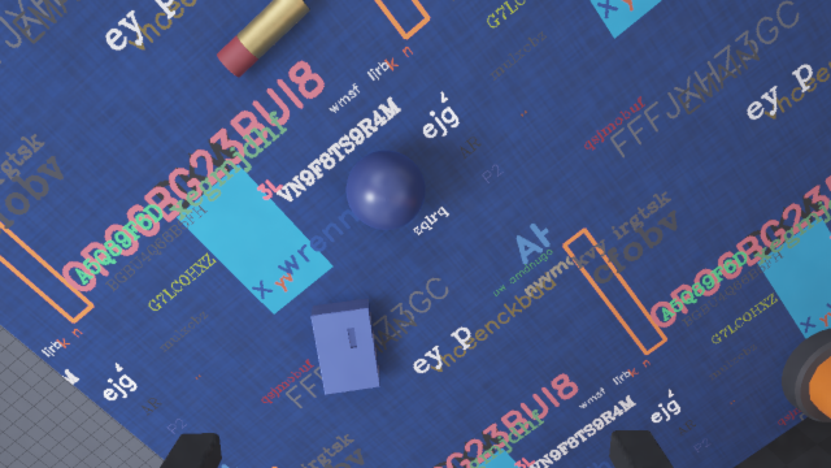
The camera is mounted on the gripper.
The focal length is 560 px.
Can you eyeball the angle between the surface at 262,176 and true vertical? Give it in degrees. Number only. 90
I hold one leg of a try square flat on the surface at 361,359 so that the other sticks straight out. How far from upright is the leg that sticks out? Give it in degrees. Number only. 0
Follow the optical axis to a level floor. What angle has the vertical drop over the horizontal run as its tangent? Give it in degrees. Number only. 72
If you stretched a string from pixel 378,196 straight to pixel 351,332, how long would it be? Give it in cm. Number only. 13.1
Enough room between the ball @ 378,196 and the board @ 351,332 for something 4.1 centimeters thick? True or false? True
